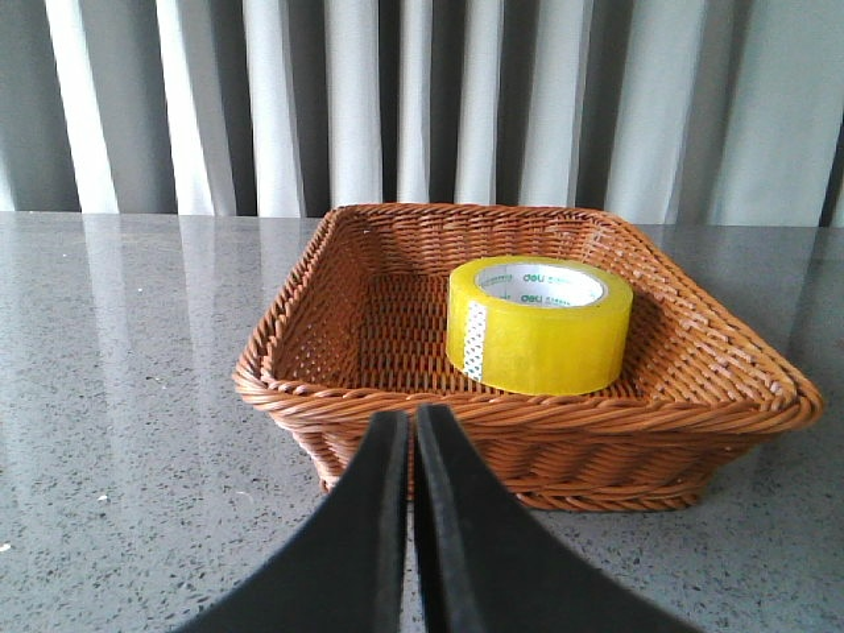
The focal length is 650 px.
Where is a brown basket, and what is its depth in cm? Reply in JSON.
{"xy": [347, 346], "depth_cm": 40.7}
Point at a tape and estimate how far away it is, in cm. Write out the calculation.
Pixel: (537, 323)
Edge pixels: (449, 319), (627, 332)
Span in the image = √((627 − 449)² + (332 − 319)²) = 178 px
True span ≈ 10.2 cm
Depth = focal length × true span ÷ span in the image = 650 × 10.2 ÷ 178 = 37.2 cm
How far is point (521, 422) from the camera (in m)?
0.238
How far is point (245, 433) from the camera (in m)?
0.343
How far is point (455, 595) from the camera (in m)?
0.066
